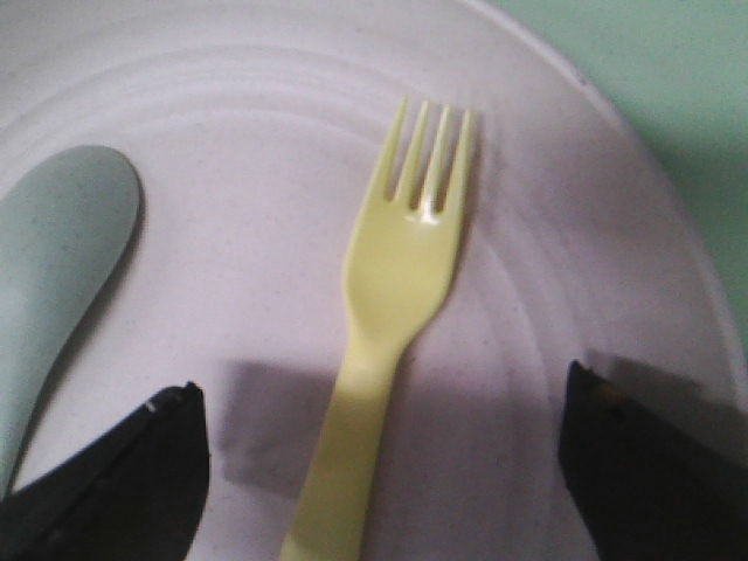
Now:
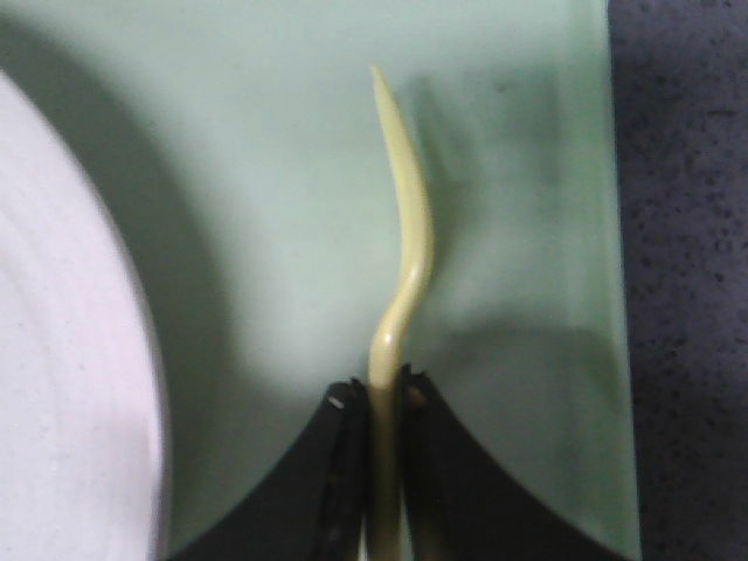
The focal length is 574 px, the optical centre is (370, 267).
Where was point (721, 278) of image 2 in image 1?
out of view
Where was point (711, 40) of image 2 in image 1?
out of view
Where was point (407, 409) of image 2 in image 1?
on the gripper
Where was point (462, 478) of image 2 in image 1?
on the gripper
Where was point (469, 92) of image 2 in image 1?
out of view
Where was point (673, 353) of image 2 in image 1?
out of view
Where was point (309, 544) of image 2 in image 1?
on the gripper
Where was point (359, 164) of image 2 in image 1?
out of view
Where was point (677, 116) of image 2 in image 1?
out of view
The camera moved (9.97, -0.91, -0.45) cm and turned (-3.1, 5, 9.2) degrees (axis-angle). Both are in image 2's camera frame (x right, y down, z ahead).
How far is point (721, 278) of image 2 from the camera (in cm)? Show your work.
In image 1: out of view, so can't triangulate
Depth ≈ 13.3 cm
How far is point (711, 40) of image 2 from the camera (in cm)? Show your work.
In image 1: out of view, so can't triangulate
Depth ≈ 13.8 cm
